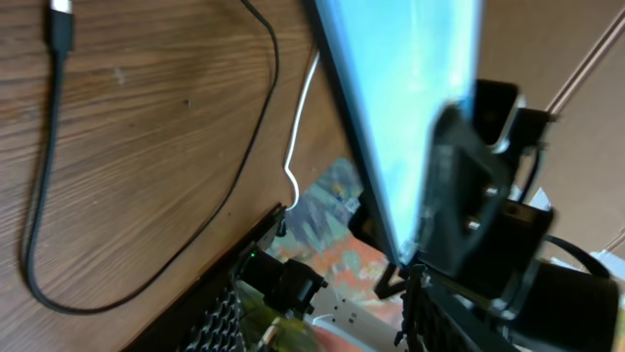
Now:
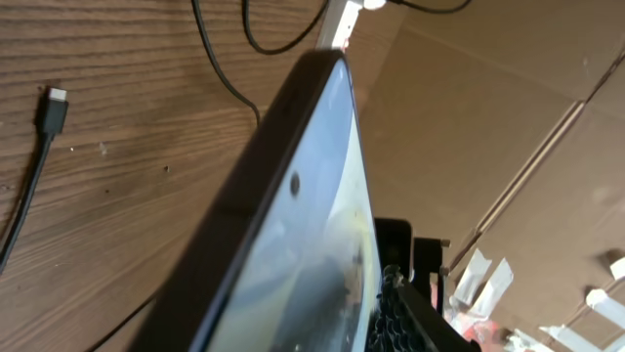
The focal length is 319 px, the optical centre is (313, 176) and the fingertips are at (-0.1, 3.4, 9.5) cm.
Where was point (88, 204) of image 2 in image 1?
[115, 138]
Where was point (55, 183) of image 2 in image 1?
[76, 112]
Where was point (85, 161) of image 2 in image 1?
[103, 89]
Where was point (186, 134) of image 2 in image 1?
[202, 63]
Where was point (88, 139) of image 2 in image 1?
[102, 63]
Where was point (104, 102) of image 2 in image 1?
[113, 19]
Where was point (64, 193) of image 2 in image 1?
[88, 124]
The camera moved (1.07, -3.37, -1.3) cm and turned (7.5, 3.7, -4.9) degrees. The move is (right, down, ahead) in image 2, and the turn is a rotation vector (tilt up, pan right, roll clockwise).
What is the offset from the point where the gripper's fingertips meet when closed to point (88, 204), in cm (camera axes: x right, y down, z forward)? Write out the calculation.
In image 1: (115, 138)
Lens distortion: small
Corrected for the turn = (115, 138) rotated by (-7.5, -3.7, 4.9) degrees = (90, 161)
Shift in y = 161 − 204 = -43 px
Pixels from centre = 161 − 176 = -15 px
Depth = (focal length × move down − pixels from centre × move ahead) ÷ shift = (319 × (-3.37) − (-15) × (-1.3)) ÷ (-43) = (-1075.03 − 19.5) ÷ (-43) = -1094.53 ÷ (-43) = 25.5 cm
Right of the camera ≈ -18.2 cm
Down from the camera ≈ 2.3 cm
Offset = (right, down, depth) − fingertips = (-18.2, 2.3, 25.5) − (-0.1, 3.4, 9.5) = (-18.1, -1.1, 16.0) cm
Is that point where the fingertips would close? no
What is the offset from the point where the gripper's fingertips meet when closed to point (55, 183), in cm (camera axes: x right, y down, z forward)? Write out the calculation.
In image 1: (76, 112)
Lens distortion: small
Corrected for the turn = (76, 112) rotated by (-7.5, -3.7, 4.9) degrees = (53, 131)
Shift in y = 131 − 183 = -52 px
Pixels from centre = 131 − 176 = -45 px
Depth = (focal length × move down − pixels from centre × move ahead) ÷ shift = (319 × (-3.37) − (-45) × (-1.3)) ÷ (-52) = (-1075.03 − 58.5) ÷ (-52) = -1133.53 ÷ (-52) = 21.8 cm
Right of the camera ≈ -17.9 cm
Down from the camera ≈ 0.5 cm
Offset = (right, down, depth) − fingertips = (-17.9, 0.5, 21.8) − (-0.1, 3.4, 9.5) = (-17.8, -2.9, 12.3) cm
Is that point where the fingertips would close? no
